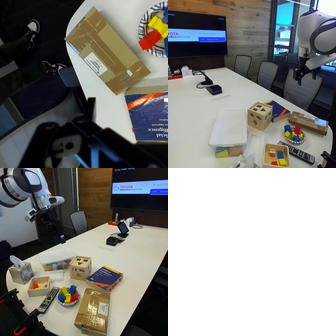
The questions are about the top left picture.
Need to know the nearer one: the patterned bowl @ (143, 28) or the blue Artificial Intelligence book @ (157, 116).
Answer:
The patterned bowl.
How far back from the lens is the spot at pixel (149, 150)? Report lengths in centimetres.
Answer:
About 8.5 cm.
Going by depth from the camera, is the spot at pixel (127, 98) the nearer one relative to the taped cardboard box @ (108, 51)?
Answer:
No.
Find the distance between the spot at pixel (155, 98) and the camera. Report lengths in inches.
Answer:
About 21.9 in.
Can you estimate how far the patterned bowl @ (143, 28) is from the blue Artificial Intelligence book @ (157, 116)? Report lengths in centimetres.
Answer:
About 31.7 cm.
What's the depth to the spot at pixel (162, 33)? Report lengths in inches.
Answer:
About 17.7 in.
